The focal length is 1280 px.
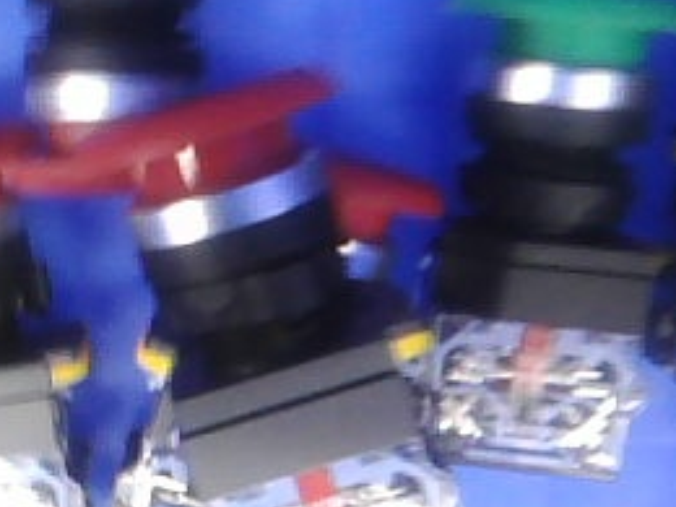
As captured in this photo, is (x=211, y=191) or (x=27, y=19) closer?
(x=211, y=191)

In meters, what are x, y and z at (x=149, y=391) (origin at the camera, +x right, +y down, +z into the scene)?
(-0.033, 0.024, 0.221)

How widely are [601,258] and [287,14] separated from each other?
0.222ft

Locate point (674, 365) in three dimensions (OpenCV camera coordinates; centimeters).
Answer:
(5.2, 1.8, 20.5)

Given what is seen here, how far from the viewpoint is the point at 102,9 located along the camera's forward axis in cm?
18.9

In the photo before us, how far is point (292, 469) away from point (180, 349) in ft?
0.081

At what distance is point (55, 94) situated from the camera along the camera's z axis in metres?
0.190

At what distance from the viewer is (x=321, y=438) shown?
168 mm

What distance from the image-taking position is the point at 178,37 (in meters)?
0.197

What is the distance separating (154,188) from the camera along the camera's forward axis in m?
0.174

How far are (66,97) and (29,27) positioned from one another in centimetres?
2.9

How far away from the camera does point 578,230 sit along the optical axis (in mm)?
196

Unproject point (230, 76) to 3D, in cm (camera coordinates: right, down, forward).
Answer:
(-1.8, -3.0, 21.9)

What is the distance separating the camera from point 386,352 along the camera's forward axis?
170mm

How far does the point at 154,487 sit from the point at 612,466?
71 mm

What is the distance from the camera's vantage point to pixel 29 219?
218 mm

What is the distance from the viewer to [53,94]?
7.50 inches

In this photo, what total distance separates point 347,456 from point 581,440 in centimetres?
4.9

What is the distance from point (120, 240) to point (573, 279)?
0.251ft
